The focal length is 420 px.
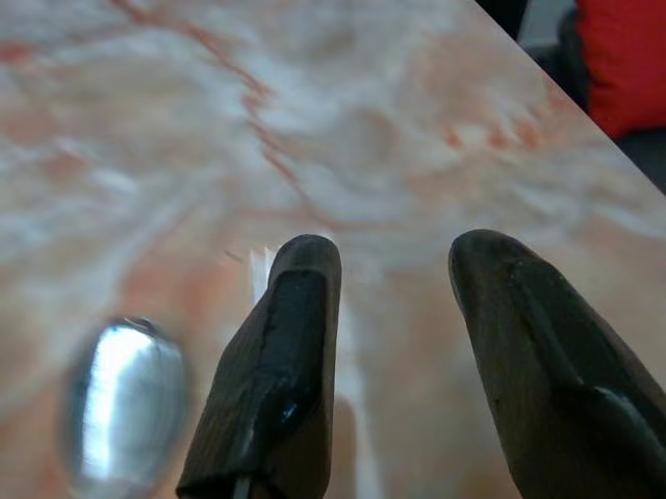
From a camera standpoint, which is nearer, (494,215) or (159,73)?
(494,215)

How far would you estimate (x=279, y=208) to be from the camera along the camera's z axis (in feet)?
0.69

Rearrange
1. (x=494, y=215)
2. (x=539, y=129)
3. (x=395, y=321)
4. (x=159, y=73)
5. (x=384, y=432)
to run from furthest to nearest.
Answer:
(x=159, y=73)
(x=539, y=129)
(x=494, y=215)
(x=395, y=321)
(x=384, y=432)

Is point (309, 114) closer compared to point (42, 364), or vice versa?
point (42, 364)

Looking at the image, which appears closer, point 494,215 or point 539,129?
point 494,215

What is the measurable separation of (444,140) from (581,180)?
70 millimetres

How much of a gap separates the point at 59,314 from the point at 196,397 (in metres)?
0.08

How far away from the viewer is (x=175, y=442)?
13.7cm

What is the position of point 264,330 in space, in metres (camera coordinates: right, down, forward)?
(-0.011, 0.013, 0.065)

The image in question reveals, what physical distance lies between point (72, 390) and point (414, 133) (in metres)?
0.20

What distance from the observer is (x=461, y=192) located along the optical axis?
0.20m

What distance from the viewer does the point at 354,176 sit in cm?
22.0

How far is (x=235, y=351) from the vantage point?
0.213 feet

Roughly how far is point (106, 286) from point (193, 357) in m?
0.06

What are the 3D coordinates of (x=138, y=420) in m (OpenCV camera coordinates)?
(-0.061, 0.054, 0.130)

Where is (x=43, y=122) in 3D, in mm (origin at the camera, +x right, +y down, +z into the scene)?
(-200, -87, 287)

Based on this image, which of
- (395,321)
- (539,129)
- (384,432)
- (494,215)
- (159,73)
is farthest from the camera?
(159,73)

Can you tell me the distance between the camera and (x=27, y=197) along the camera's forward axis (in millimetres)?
236

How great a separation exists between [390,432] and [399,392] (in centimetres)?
1.4

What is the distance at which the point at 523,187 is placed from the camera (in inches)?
8.02

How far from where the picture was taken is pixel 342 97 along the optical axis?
0.881 feet

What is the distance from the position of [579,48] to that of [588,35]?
2.4 cm

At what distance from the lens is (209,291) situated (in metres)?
0.18
